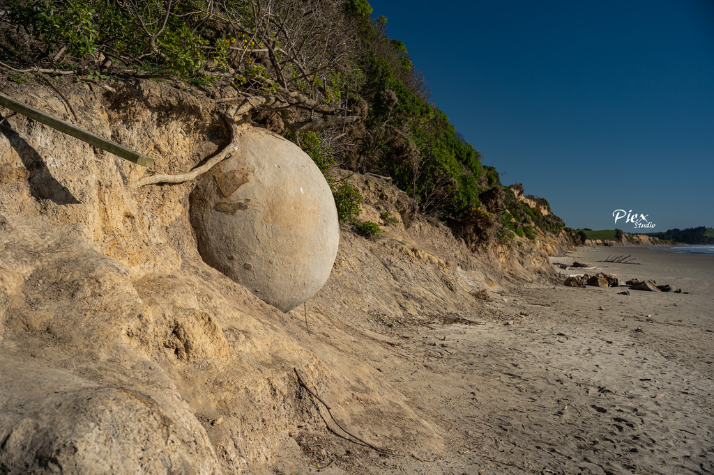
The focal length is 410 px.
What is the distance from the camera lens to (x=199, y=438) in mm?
2400

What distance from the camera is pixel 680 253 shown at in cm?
4800

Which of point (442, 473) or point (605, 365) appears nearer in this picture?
point (442, 473)

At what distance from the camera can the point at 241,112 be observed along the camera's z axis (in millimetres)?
5348

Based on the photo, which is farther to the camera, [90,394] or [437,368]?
[437,368]

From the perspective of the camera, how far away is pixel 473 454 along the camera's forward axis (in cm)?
390

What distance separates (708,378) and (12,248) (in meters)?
8.70

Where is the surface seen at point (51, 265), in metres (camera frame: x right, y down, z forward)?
(-2.24, 0.20, 3.04)

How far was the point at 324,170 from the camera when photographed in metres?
9.50

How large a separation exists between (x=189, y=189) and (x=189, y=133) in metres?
0.73

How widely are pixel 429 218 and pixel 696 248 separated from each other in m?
85.4

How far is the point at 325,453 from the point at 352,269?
5.87 meters

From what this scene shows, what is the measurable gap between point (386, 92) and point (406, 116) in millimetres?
1317

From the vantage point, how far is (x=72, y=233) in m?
3.43

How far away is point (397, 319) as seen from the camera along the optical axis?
8.70 m

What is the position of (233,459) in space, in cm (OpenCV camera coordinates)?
(-88, 158, 295)

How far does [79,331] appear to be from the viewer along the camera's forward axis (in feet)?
8.98

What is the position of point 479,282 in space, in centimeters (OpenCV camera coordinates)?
(386, 142, 1305)

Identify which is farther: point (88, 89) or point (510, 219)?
point (510, 219)

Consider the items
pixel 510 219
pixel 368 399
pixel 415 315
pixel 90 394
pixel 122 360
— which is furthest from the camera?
pixel 510 219

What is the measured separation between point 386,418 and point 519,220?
18969mm

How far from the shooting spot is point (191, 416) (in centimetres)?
254

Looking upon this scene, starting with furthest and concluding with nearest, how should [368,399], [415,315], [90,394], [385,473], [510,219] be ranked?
1. [510,219]
2. [415,315]
3. [368,399]
4. [385,473]
5. [90,394]
